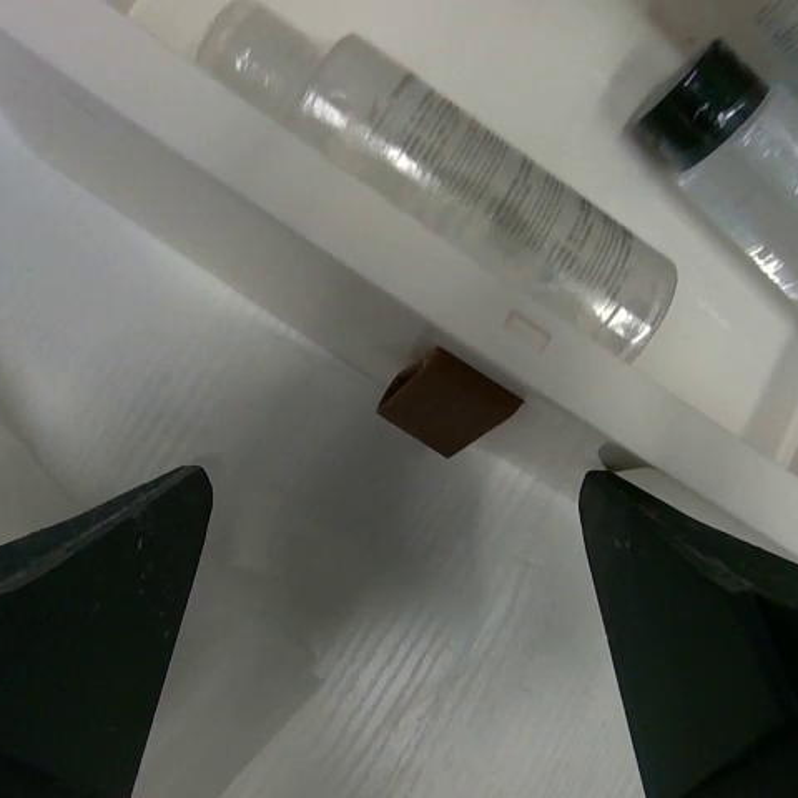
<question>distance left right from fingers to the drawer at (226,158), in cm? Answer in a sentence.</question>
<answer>Measured sideways from the fingers, the position of the drawer at (226,158) is 2.4 cm to the left.</answer>
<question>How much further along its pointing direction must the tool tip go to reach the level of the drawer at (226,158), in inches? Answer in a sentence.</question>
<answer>The gripper's remaining advance to be level with the drawer at (226,158) is 0.4 in.</answer>
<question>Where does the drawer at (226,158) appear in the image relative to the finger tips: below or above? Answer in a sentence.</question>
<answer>In the image, the drawer at (226,158) is above the finger tips.</answer>
